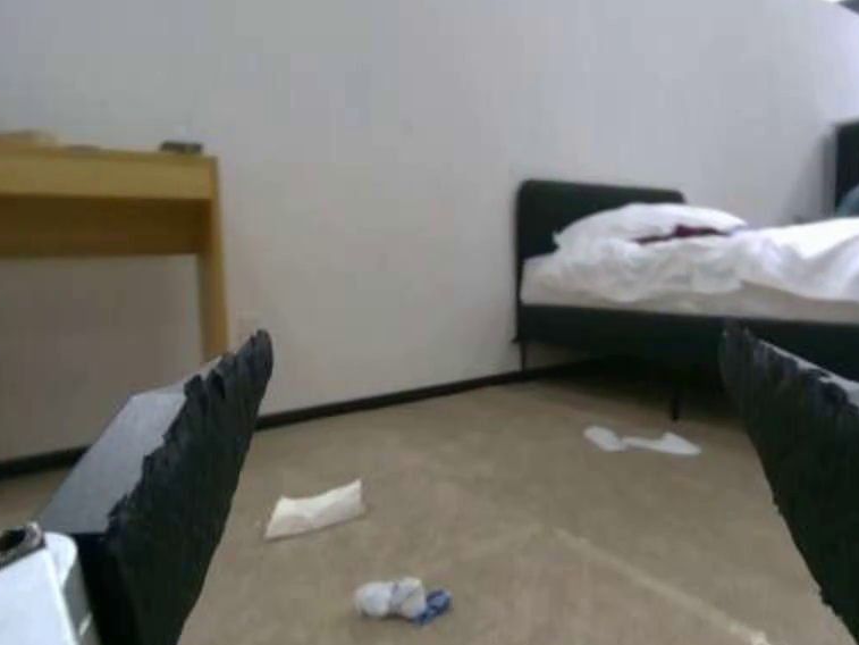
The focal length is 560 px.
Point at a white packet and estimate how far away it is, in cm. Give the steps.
Position in the image: (314, 508)
Endpoints: (267, 521), (363, 499)
Span in pixels = sqrt((363 - 267)**2 + (521 - 499)**2) = 98 px
Actual span ~ 25.4 cm
Depth = focal length * actual span / span in pixels = 560 * 25.4 / 98 = 145.1 cm
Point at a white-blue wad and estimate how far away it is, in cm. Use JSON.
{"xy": [402, 599], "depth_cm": 107.6}
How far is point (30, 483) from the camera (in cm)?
185.3
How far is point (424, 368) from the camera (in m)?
2.790
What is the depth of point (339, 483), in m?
1.773
